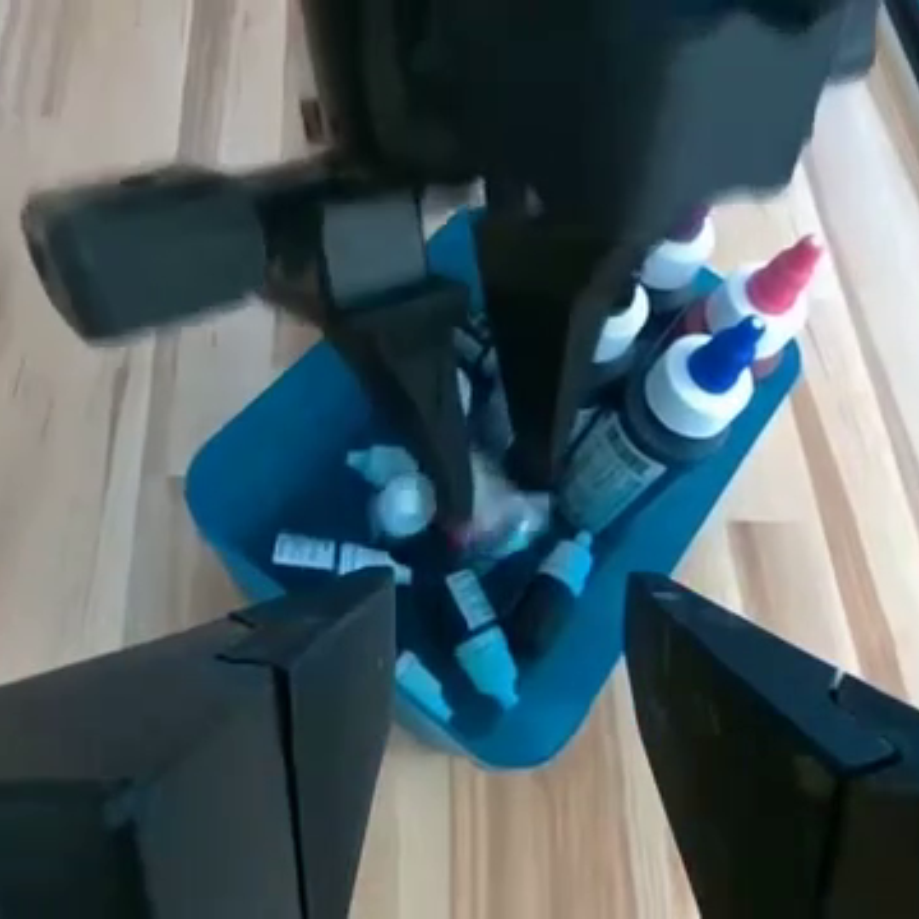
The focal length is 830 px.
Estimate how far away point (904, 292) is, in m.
0.400
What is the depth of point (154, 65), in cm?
37.3
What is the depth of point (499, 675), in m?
0.266
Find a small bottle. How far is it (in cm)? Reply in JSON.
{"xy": [555, 590], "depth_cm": 28.0}
